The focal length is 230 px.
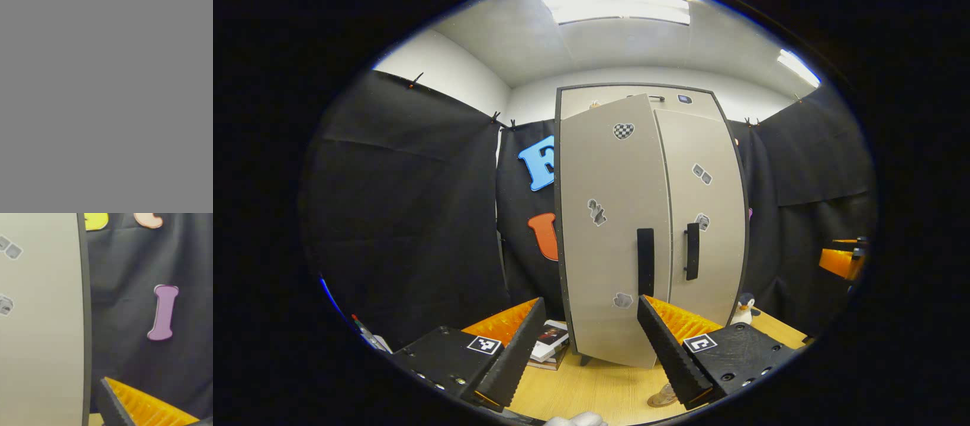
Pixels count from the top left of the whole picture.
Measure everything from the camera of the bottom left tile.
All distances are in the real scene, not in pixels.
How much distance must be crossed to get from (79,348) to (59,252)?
0.772 ft

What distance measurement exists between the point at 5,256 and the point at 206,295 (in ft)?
3.442

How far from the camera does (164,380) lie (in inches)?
46.08

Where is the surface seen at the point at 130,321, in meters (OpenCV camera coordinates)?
(0.120, 0.015, 1.099)

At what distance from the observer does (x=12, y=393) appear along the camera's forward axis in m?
0.444

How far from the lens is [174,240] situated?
1074 millimetres

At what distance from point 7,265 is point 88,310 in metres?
0.201

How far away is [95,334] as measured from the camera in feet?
3.554

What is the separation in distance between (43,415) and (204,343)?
0.978m

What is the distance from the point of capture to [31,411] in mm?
468

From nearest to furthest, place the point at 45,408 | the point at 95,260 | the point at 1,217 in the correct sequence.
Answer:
the point at 1,217 < the point at 45,408 < the point at 95,260

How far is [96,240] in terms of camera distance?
102.8 centimetres

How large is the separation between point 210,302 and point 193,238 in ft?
1.279

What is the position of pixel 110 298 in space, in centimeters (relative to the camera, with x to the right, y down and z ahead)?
(2.0, -11.3, 107.2)

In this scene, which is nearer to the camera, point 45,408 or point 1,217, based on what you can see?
point 1,217

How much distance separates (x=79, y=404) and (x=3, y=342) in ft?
0.832

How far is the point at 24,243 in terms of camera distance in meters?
0.404

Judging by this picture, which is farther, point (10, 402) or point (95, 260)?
point (95, 260)

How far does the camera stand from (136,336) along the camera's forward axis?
1.113m

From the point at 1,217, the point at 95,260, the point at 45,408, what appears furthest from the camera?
the point at 95,260

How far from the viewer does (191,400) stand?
1212 mm

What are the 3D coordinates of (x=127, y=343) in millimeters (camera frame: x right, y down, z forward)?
(106, 139, 1111)

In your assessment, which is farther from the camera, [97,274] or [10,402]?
[97,274]
